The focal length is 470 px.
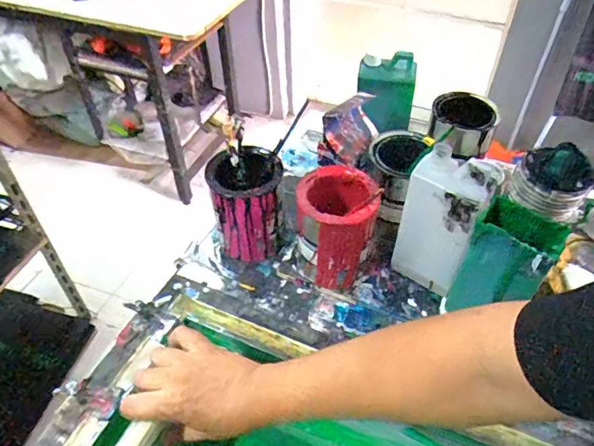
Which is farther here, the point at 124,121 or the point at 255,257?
the point at 124,121

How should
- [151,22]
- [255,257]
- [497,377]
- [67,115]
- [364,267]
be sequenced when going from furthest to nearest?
[67,115] > [151,22] > [255,257] > [364,267] > [497,377]

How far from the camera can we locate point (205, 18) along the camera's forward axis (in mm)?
1916

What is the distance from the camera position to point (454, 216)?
564 millimetres

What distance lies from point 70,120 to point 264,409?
2267mm

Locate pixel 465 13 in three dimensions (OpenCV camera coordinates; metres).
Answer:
(0.734, -0.912, 1.986)

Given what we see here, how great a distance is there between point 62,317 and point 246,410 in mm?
1344

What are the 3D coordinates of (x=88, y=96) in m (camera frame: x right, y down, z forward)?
(-0.822, -0.499, 1.928)

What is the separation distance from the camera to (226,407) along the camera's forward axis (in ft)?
1.49

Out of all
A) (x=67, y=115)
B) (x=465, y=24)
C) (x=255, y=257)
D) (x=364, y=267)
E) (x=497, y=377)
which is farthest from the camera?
(x=67, y=115)

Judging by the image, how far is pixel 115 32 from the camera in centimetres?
156.9

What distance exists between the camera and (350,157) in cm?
68.8

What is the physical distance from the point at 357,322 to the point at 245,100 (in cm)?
177.7

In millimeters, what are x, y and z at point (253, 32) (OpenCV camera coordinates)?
(-187, -827, 2053)

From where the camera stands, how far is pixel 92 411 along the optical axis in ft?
1.78

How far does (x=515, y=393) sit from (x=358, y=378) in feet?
0.43

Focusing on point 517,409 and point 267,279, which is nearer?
point 517,409

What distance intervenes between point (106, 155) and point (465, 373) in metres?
2.44

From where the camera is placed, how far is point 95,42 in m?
1.62

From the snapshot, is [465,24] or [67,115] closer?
[465,24]

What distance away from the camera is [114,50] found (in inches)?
64.27

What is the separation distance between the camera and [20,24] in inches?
67.84

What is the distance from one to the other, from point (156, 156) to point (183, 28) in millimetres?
530
